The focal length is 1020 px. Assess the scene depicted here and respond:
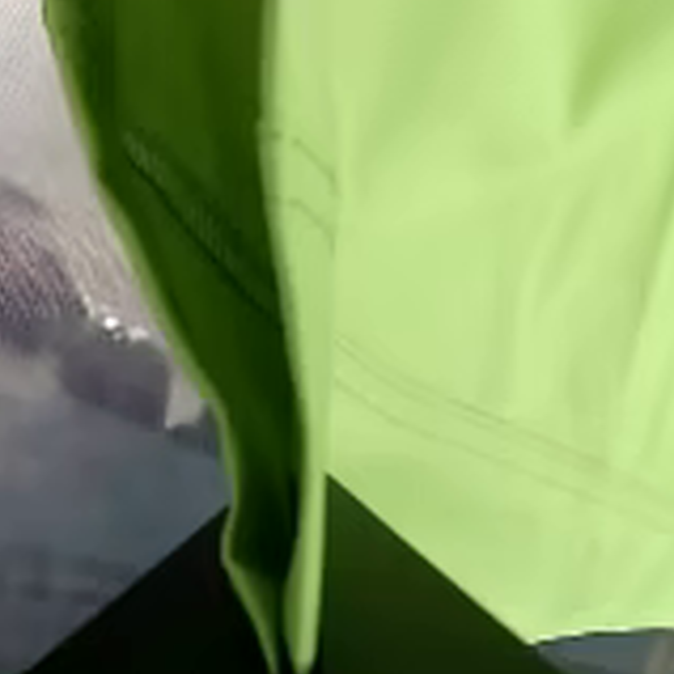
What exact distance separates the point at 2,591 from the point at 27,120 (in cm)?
9.2

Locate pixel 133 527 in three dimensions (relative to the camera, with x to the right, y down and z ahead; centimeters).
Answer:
(-4.2, 4.0, 21.0)

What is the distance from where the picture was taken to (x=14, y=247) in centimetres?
18.1

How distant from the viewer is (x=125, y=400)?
0.658 ft

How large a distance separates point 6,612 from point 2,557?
0.012m

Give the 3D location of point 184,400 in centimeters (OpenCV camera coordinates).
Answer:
(-3.1, 1.3, 20.8)

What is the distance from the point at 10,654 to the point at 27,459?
0.139 feet

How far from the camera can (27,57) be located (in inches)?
6.80

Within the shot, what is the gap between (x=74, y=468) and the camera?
19.9 cm

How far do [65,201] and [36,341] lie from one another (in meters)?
0.027

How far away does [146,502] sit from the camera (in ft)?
0.689

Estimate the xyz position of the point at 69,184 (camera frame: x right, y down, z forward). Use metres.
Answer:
(-0.048, -0.028, 0.182)

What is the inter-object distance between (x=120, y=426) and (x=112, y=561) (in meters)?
0.030

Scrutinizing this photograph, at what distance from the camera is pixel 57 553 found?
0.663 feet

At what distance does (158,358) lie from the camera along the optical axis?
202mm

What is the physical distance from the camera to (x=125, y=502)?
0.207m

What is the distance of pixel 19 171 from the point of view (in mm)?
177
